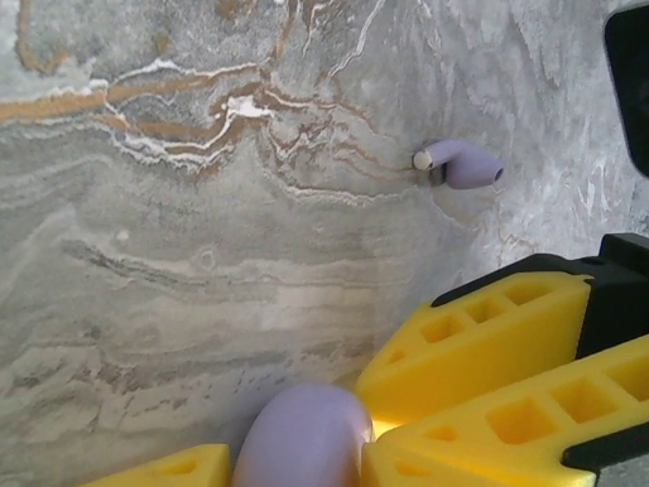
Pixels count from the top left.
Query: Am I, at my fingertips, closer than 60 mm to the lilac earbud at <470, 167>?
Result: No.
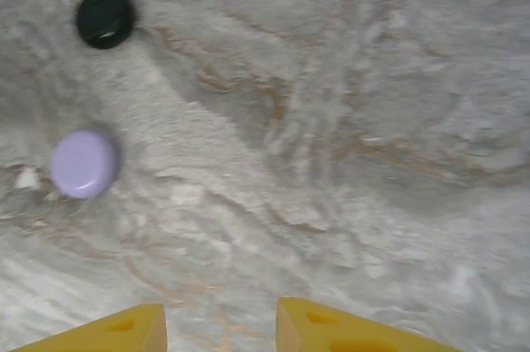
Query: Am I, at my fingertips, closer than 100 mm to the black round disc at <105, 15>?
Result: No.
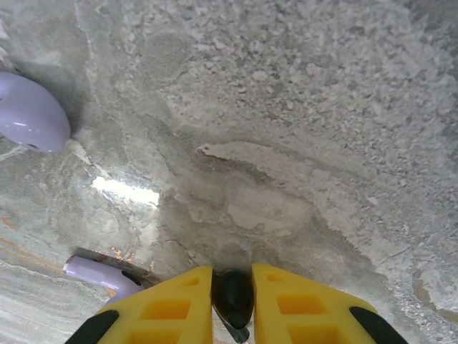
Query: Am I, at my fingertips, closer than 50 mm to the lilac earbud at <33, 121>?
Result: No.
